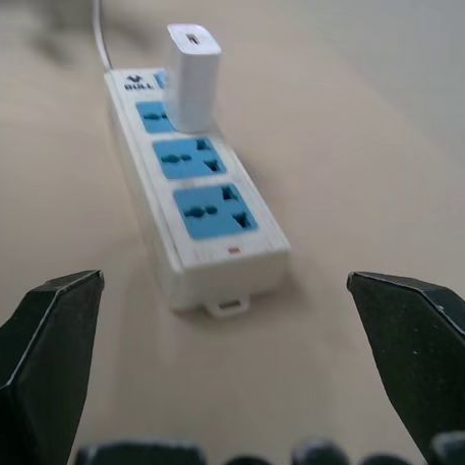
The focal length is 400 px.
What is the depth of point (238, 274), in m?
0.182
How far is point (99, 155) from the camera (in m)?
0.265
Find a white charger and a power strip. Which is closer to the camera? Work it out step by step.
White charger: at (193, 63), depth ≈ 20.3 cm
Power strip: at (216, 241), depth ≈ 18.0 cm
Compare the depths: 18.0 < 20.3
Closer to the camera: power strip
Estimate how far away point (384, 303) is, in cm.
8.7
